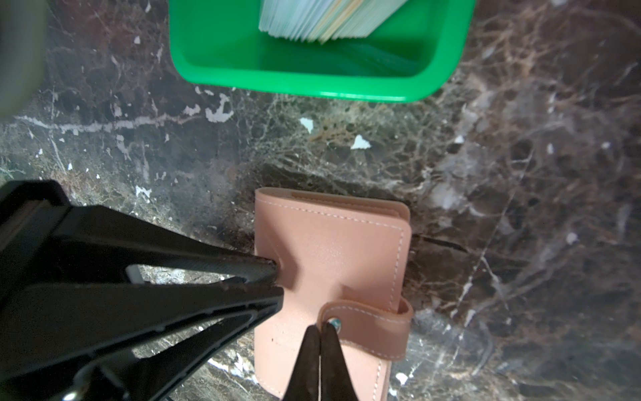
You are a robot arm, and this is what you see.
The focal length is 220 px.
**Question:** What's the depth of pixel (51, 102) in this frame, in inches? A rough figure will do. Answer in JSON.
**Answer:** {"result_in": 8}

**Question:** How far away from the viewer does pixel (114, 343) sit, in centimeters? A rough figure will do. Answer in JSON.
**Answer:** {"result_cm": 6}

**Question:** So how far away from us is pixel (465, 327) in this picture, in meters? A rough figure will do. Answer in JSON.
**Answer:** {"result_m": 0.10}

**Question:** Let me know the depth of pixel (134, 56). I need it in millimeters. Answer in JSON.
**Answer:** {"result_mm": 149}

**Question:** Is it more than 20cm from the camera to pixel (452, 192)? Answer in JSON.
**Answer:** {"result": false}

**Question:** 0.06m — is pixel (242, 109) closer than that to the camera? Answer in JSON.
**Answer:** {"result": false}

